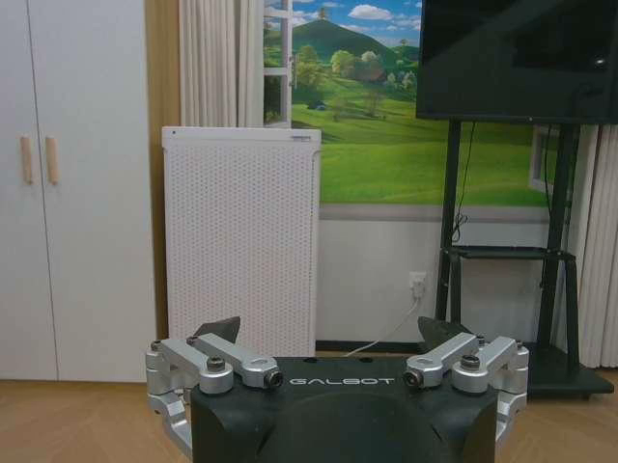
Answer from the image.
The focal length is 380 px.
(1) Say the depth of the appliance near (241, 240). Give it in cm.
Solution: Somewhere near 138.5 centimetres.
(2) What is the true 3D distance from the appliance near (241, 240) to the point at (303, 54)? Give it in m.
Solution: Estimated: 0.976 metres.
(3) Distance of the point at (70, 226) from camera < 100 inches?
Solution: Yes
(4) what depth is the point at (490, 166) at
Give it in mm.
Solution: I'd say 1840 millimetres.
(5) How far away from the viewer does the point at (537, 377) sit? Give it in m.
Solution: Roughly 1.596 metres from the viewpoint.
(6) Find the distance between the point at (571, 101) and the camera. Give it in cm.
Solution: Depth: 156.4 centimetres.
